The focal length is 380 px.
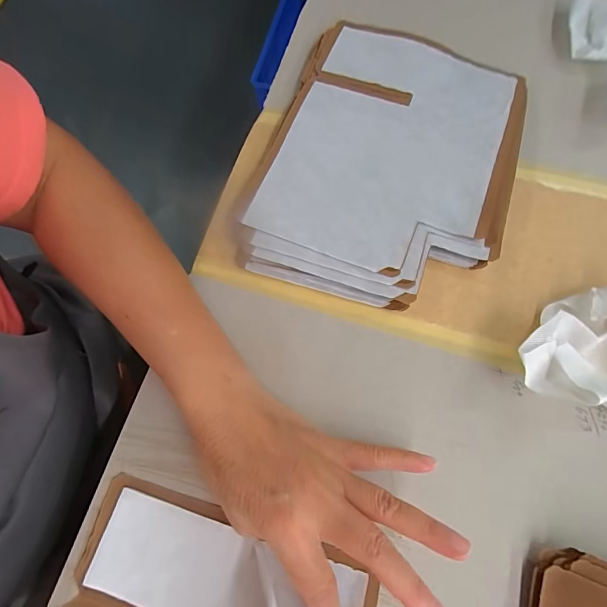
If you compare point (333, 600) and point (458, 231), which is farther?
point (458, 231)

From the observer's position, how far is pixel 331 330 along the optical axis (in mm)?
303

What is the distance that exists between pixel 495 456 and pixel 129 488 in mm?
258

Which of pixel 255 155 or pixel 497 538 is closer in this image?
pixel 497 538

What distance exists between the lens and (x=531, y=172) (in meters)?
0.34

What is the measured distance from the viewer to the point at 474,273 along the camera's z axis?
1.029ft

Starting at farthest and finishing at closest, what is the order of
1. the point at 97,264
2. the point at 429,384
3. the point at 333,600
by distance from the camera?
the point at 429,384, the point at 97,264, the point at 333,600

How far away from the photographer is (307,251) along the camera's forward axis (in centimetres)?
30.6

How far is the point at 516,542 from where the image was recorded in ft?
0.82

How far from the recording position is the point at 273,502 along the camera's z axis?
0.706ft

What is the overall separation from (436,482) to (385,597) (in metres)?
0.08

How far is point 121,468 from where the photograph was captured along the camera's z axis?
274 mm

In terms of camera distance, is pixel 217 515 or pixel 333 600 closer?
pixel 333 600

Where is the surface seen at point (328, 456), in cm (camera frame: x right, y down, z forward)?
(1.6, 9.7, 24.3)

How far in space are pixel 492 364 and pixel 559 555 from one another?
0.12 meters

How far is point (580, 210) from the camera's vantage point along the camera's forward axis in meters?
0.33

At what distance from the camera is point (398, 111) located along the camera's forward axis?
351 mm

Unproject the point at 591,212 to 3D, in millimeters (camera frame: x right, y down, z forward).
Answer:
(247, -78, 328)

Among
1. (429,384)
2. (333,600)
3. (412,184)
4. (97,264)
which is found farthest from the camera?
(412,184)

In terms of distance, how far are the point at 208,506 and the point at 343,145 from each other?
0.31 metres

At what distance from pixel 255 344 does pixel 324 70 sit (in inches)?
10.84

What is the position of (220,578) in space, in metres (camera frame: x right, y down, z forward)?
(-0.054, 0.179, 0.249)

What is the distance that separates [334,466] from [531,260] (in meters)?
0.23
